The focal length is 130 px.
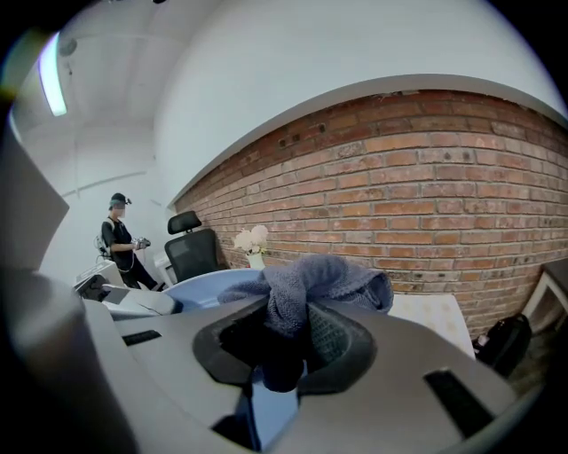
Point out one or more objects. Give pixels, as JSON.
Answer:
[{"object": "person", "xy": [120, 248]}, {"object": "cloth", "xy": [319, 285]}, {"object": "plate", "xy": [209, 288]}]

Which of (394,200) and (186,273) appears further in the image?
(186,273)

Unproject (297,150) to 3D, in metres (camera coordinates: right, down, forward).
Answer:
(0.062, -0.364, 0.580)

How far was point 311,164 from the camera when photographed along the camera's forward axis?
566mm

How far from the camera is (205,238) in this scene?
1.211 meters

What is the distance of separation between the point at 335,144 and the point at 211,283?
0.608m

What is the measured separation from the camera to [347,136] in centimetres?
44.5

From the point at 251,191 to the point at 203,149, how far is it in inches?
17.46

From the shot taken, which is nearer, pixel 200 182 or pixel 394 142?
pixel 394 142

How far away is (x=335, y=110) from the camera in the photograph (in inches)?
16.88

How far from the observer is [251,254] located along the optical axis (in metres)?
0.473

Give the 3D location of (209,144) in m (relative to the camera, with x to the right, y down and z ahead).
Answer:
(-0.457, -0.511, 0.683)

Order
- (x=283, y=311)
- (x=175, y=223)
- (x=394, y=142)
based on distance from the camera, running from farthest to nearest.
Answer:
(x=175, y=223)
(x=394, y=142)
(x=283, y=311)

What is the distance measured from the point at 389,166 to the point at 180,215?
160.9cm

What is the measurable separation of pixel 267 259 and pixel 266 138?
76.8 centimetres

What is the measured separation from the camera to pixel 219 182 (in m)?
1.014

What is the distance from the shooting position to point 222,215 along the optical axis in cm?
112.5

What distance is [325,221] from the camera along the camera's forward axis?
0.611m
